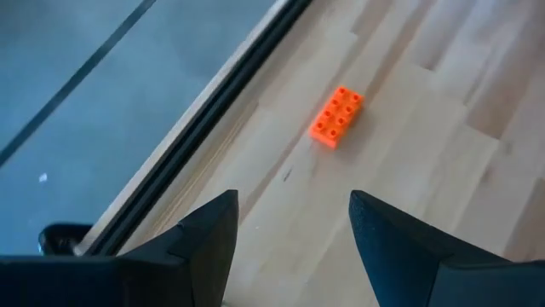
> How far should the jaws open to grab the small orange block?
around 0.033 m
> What is the length of the small orange block at its widest or tallest, whichever is longer?
around 0.066 m
